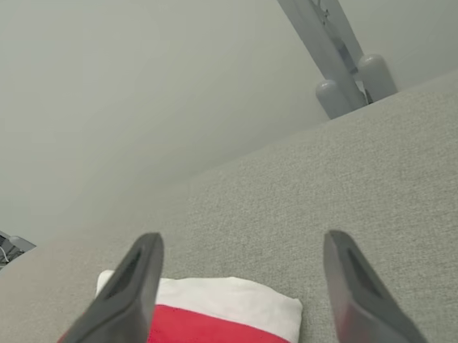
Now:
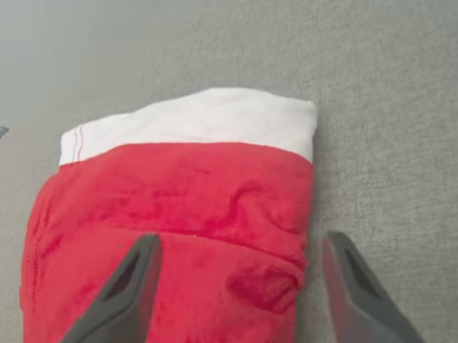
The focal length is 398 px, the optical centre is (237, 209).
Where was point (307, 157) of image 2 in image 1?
out of view
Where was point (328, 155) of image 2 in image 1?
[306, 342]
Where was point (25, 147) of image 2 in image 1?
[47, 273]
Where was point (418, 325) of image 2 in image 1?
out of view
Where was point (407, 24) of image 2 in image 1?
[366, 252]
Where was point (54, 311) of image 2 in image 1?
out of view
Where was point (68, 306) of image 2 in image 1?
out of view
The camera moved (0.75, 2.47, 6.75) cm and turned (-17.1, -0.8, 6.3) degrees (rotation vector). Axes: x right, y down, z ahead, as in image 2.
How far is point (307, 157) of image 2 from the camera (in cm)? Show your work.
In image 1: out of view, so can't triangulate
Depth by eye ≈ 16.1 cm
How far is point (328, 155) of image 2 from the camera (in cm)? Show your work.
In image 1: (306, 342)
Lens distortion: small
Corrected for the turn = (306, 342) rotated by (17.1, 0.8, -6.3) degrees = (315, 211)
Shift in y = 211 - 155 = 56 px
Pixels from centre = 211 - 209 = 2 px
Depth = (focal length × move down - pixels from centre × move ahead) / shift = (398 × 2.47 - 2 × 6.75) / 56 = (983.06 - 13.5) / 56 = 969.56 / 56 = 17.3 cm
